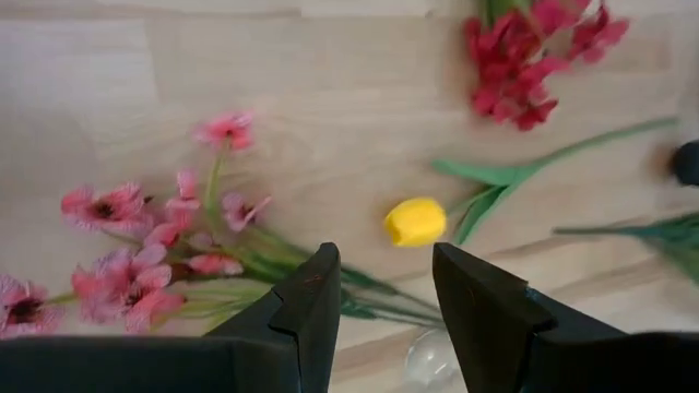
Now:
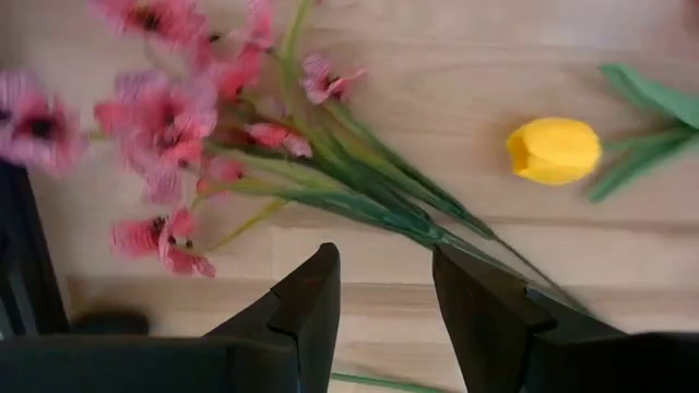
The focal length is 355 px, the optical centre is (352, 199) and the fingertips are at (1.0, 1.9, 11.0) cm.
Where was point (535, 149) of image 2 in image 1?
[403, 227]
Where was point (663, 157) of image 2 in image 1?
[491, 206]
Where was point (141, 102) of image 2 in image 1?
[110, 273]
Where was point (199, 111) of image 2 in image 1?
[155, 267]
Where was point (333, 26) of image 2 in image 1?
[239, 171]
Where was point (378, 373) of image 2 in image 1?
out of view
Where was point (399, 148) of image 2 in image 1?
[308, 245]
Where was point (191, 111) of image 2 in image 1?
[149, 269]
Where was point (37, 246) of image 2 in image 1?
out of view
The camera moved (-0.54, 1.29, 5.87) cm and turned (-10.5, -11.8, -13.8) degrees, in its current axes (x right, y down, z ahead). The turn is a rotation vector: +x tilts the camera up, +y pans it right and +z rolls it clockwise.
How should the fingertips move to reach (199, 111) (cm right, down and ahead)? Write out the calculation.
Same point in image 1: (155, 267)
Lens distortion: small
Corrected for the turn = (155, 267) rotated by (10.5, 11.8, 13.8) degrees = (241, 163)
Disparity in y = 163 - 111 = 52 px
Pixels from centre = 163 - 199 = -36 px
Depth = (focal length * move down - pixels from centre * move ahead) / disparity = (355 * 1.29 - (-36) * 5.87) / 52 = (457.95 - (-211.32)) / 52 = 669.27 / 52 = 12.9 cm
Right of the camera = (x - centre x) * depth / focal length = (199 - 352) * 12.9 / 355 = -5.6 cm
Down from the camera = (y - centre y) * depth / focal length = (111 - 199) * 12.9 / 355 = -3.2 cm
From the fingertips = (right, down, depth) - fingertips = (-5.6, -3.2, 12.9) - (1.0, 1.9, 11.0) = (-6.6, -5.1, 1.9) cm
Would the fingertips close on that exact spot? no
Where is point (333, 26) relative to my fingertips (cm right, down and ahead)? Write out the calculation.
Same point in image 1: (239, 171)
Lens distortion: small
Corrected for the turn = (239, 171) rotated by (10.5, 11.8, 13.8) degrees = (330, 89)
Disparity in y = 89 - 26 = 63 px
Pixels from centre = 89 - 199 = -110 px
Depth = (focal length * move down - pixels from centre * move ahead) / disparity = (355 * 1.29 - (-110) * 5.87) / 63 = (457.95 - (-645.7)) / 63 = 1103.65 / 63 = 17.5 cm
Right of the camera = (x - centre x) * depth / focal length = (333 - 352) * 17.5 / 355 = -0.9 cm
Down from the camera = (y - centre y) * depth / focal length = (26 - 199) * 17.5 / 355 = -8.5 cm
From the fingertips = (right, down, depth) - fingertips = (-0.9, -8.5, 17.5) - (1.0, 1.9, 11.0) = (-1.9, -10.4, 6.5) cm
Would the fingertips close on that exact spot? no
